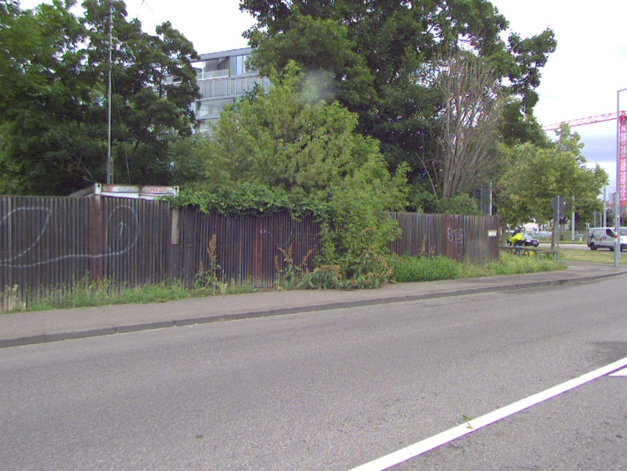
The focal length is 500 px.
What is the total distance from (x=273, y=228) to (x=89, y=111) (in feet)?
67.9

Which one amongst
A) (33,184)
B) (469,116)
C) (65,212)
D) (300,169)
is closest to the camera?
(65,212)

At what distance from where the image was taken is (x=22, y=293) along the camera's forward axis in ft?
28.2

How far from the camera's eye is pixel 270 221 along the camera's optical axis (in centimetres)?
1252

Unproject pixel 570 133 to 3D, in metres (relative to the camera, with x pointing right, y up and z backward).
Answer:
(17.95, 6.88, -36.83)

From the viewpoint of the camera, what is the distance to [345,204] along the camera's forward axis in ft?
46.5

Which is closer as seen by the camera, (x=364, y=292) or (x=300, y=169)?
(x=364, y=292)

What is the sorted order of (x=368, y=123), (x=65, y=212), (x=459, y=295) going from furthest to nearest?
(x=368, y=123)
(x=459, y=295)
(x=65, y=212)

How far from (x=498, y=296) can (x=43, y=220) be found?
986 centimetres

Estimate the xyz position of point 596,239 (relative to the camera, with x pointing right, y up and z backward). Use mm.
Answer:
(24258, -266, -45775)

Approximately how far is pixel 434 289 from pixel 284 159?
5803 mm

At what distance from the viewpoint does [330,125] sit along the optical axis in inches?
690

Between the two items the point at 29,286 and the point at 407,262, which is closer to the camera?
the point at 29,286

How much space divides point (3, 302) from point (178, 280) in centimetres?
337

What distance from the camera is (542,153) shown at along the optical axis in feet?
119

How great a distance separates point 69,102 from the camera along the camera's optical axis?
26916 mm

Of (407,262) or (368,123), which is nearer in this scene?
(407,262)

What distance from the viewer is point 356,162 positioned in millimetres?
17622

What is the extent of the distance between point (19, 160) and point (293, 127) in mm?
18158

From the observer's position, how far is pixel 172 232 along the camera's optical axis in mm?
10634

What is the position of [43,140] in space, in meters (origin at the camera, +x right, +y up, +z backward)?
(-13.73, 4.64, -23.88)

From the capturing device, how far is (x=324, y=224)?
526 inches

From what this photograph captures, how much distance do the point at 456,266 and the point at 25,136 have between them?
21535 millimetres
